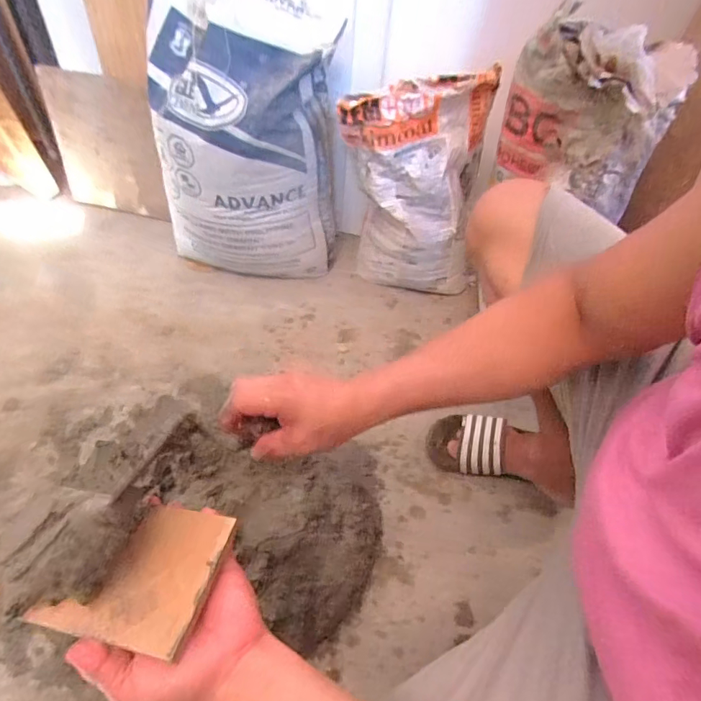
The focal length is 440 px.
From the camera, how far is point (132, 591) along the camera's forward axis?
32.4cm

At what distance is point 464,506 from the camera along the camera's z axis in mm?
738

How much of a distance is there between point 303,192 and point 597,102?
507mm

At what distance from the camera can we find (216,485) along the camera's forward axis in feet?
2.345

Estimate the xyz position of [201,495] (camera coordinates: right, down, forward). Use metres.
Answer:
(-0.238, 0.231, 0.704)

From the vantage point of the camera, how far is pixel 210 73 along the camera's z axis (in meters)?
0.694

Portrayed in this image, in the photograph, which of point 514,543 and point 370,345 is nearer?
point 514,543

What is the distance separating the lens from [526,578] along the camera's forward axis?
66.8 centimetres

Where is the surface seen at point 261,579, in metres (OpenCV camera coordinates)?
(-0.117, 0.302, 0.581)

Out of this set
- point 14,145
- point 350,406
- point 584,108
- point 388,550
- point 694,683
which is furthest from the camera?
point 14,145

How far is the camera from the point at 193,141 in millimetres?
756

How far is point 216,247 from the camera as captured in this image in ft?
3.081

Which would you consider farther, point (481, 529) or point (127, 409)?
point (127, 409)

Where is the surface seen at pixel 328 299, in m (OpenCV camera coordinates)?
(-0.050, -0.115, 0.999)

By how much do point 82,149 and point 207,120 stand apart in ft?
1.867

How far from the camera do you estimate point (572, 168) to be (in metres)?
0.608

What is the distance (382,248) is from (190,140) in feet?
1.350

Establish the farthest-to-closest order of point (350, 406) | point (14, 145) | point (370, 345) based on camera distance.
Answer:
point (14, 145) > point (370, 345) > point (350, 406)

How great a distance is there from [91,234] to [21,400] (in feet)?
1.611

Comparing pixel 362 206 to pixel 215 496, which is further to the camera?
pixel 362 206

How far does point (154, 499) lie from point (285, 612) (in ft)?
0.865

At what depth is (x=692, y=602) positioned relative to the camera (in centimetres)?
22.4
